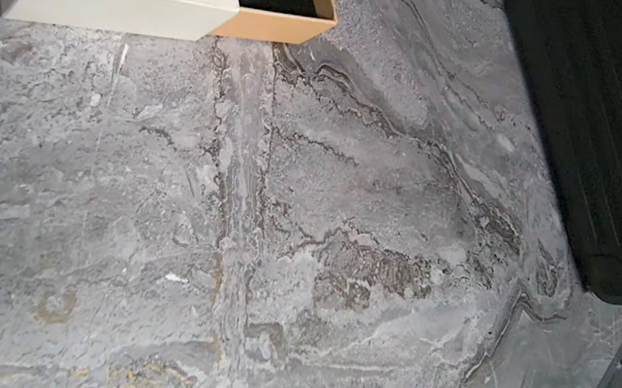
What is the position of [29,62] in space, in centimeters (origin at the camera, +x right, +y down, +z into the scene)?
(-11.0, -4.8, 18.6)

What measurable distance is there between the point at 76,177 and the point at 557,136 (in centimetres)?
50.3

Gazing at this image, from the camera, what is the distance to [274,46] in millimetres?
293

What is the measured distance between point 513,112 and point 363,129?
0.25 metres

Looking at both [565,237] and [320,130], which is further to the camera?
[565,237]

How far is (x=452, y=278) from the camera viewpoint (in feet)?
1.31

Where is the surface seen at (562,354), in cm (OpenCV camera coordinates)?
(22.6, 13.6, 52.3)

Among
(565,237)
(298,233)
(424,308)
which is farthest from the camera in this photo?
(565,237)

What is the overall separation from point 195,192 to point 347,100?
0.14 metres

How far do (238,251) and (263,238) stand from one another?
1.8 cm

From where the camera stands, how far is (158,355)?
0.21 metres

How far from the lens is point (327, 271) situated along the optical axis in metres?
0.30

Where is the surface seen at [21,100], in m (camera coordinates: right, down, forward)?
(-0.110, -0.033, 0.182)

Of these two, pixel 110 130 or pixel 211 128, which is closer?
pixel 110 130

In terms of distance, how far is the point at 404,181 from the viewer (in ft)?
1.22

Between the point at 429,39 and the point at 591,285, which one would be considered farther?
the point at 591,285

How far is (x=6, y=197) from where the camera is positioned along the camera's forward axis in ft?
0.57

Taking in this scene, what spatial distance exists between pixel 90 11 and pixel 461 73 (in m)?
0.35

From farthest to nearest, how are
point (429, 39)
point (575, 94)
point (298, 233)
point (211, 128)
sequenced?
point (575, 94) → point (429, 39) → point (298, 233) → point (211, 128)

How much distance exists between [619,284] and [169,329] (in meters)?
0.49

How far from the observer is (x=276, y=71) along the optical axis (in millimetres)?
292

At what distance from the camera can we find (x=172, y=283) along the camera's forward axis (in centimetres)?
22.2

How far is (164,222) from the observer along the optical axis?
0.730ft
